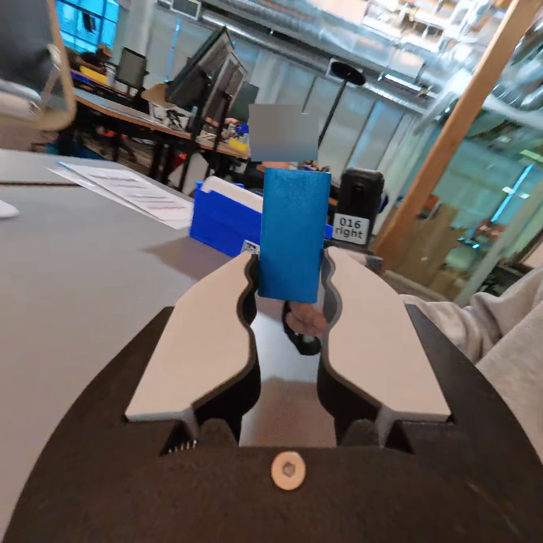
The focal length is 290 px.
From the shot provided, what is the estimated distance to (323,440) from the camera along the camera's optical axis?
0.251 meters

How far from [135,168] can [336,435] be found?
4471 millimetres

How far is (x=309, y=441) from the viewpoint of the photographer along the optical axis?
0.245m

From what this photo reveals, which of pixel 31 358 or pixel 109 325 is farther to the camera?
pixel 109 325

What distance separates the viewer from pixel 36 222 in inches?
16.09

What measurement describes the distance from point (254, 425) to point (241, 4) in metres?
6.398

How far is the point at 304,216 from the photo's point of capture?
0.131 meters

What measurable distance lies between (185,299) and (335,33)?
5887 mm

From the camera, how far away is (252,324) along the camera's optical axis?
376 mm

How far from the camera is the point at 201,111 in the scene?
1.184 metres

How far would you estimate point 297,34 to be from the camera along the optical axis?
4877 millimetres

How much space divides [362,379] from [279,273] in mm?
76

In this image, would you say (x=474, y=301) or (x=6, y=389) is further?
(x=474, y=301)

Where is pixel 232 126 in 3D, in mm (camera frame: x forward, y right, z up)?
(4976, -642, 2438)

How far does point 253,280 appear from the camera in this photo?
0.124 m

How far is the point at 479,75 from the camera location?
2.271m

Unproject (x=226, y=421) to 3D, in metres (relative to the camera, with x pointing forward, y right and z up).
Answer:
(0.073, -0.011, -0.038)

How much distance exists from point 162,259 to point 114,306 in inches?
5.59

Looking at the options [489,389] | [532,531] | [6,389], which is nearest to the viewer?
[532,531]

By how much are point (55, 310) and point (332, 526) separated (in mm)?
314

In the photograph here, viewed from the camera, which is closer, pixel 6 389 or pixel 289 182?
pixel 289 182

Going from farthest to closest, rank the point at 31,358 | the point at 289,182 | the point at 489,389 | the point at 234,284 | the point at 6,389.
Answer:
1. the point at 31,358
2. the point at 6,389
3. the point at 289,182
4. the point at 234,284
5. the point at 489,389

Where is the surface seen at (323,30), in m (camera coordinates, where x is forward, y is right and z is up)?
(4.540, 0.847, 3.794)
